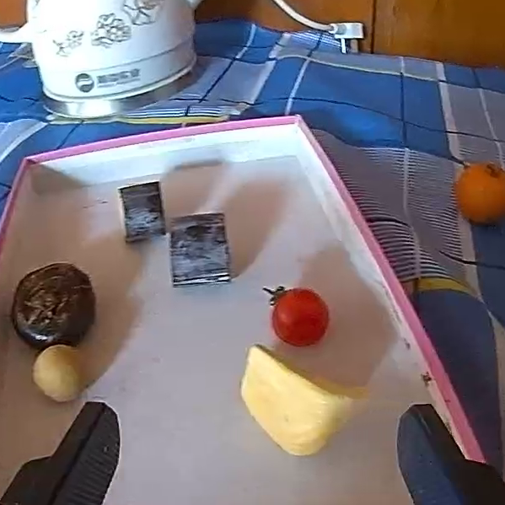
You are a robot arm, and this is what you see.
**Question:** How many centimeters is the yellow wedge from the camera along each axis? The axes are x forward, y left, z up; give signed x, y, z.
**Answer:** (17.7, -1.5, -4.8)

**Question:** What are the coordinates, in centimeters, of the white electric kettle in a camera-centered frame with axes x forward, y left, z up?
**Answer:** (36.8, 11.8, 19.9)

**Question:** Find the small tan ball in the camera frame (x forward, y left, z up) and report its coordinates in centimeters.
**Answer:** (20.4, 8.3, -4.2)

